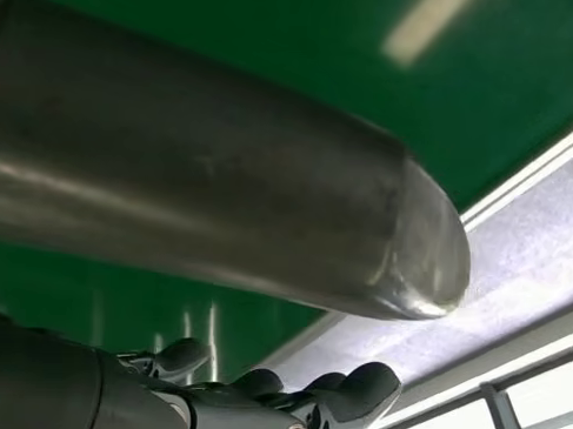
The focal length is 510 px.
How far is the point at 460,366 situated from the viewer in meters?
2.752

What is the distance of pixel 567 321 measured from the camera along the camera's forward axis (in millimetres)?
2412

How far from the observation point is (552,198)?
181.2cm

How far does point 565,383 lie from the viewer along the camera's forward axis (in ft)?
8.320

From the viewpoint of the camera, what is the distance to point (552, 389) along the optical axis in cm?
256.8
